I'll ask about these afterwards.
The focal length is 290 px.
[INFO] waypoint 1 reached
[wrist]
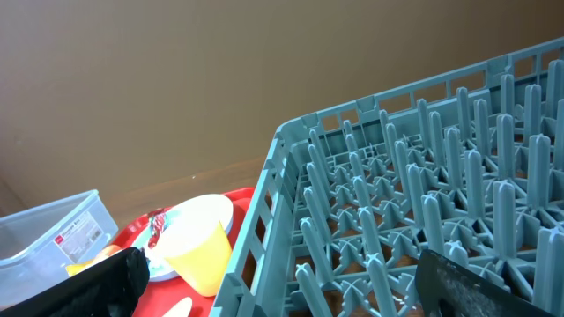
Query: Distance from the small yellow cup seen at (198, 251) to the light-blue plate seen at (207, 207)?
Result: 21.1 cm
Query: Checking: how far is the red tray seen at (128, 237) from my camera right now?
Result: 51.6 cm
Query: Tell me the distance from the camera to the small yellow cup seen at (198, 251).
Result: 29.7 cm
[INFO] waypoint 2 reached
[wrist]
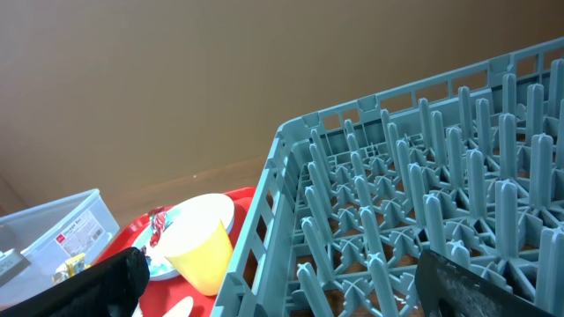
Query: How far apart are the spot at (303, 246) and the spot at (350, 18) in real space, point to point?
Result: 41.5 cm
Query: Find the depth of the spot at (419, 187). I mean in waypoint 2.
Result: 27.7 cm
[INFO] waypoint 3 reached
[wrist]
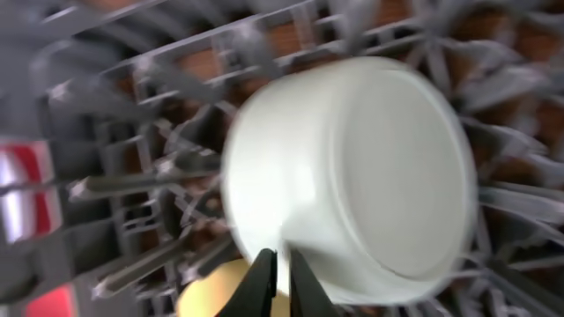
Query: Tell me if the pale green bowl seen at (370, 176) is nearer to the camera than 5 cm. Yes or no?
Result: no
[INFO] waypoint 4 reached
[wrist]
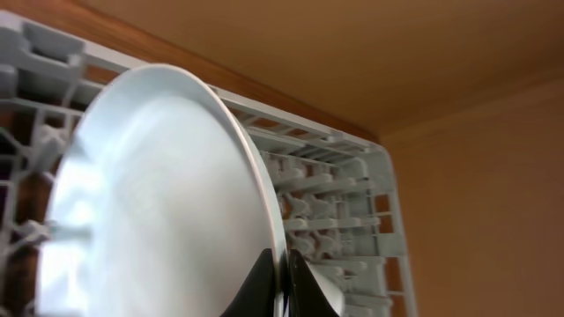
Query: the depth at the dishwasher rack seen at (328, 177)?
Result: 43.7 cm
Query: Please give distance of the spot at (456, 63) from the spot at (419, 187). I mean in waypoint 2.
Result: 37.8 cm
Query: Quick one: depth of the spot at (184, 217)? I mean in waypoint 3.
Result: 21.3 cm
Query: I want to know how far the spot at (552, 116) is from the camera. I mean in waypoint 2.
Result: 36.2 cm
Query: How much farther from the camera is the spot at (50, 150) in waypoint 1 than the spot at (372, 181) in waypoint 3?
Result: 66.4 cm
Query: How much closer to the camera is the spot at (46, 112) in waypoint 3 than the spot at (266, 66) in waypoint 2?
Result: 40.5 cm
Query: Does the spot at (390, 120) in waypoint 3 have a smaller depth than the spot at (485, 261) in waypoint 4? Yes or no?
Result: yes
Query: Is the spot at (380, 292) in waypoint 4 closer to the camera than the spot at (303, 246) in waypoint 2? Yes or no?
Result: no
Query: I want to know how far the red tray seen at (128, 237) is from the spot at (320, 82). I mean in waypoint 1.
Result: 46.9 cm
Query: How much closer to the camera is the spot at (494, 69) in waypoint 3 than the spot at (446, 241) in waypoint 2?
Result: 9.6 cm
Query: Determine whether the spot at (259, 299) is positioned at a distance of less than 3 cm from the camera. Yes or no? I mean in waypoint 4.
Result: no
